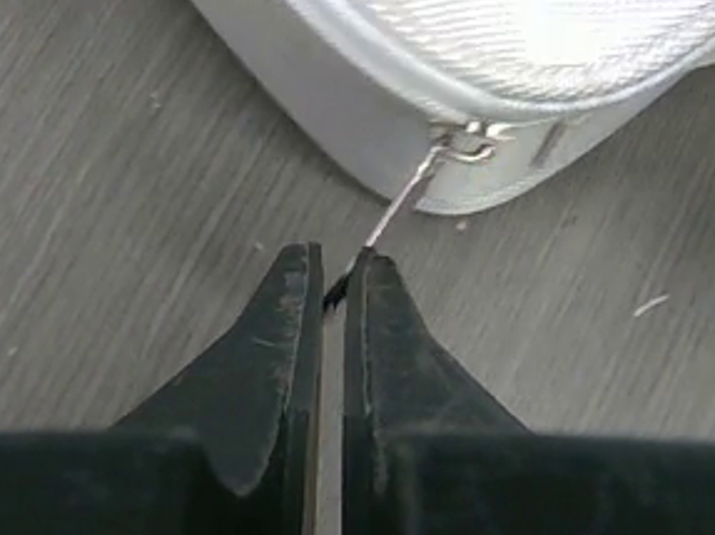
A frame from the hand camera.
Operator: From the camera's point of view, is the point at <170, 65> more than 40 centimetres away? (yes/no)
Robot: no
Operator: In three-dimensional space, how far apart are the point at <208, 105> and the point at <170, 65> (cm)? Answer in a sentence.
Robot: A string stretched from the point at <208, 105> to the point at <170, 65> would measure 1.5 centimetres.
Operator: Given the point at <108, 277> and the point at <549, 444>, return the one farther from the camera. Answer in a sentence.
Robot: Seen from the camera, of the point at <108, 277> and the point at <549, 444> the further one is the point at <108, 277>.
